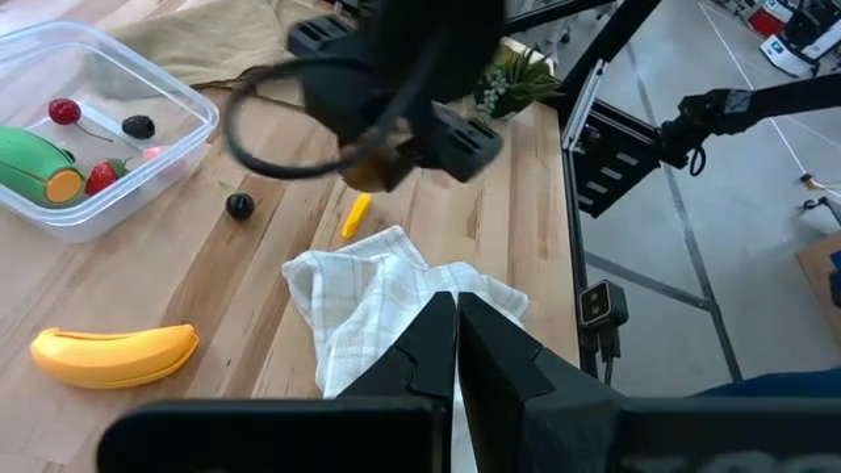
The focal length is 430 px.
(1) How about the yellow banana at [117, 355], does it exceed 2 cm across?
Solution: Yep.
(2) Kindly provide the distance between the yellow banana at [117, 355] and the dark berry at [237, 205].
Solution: 16.0 cm.
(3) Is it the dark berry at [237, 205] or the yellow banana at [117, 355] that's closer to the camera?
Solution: The yellow banana.
